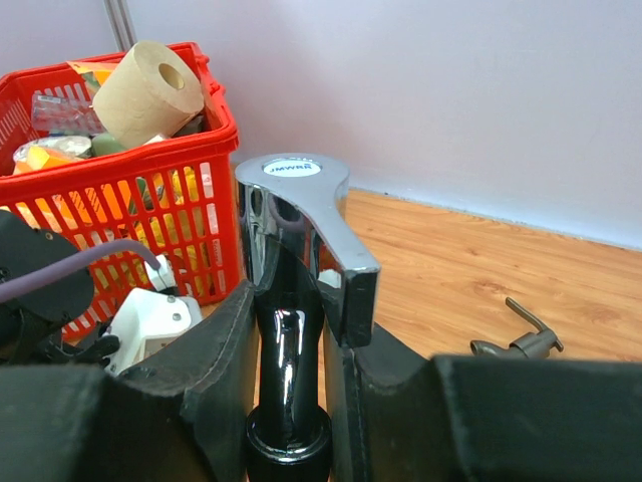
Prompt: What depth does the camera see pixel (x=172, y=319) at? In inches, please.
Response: 11.0 in

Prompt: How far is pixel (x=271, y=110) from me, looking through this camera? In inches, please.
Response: 31.5 in

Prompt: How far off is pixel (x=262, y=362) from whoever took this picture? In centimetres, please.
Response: 11.0 cm

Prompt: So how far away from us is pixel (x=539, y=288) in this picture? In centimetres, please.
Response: 55.2 cm

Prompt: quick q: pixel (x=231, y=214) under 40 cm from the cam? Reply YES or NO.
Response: NO

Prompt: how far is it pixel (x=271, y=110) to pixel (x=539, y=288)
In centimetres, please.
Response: 53.5 cm

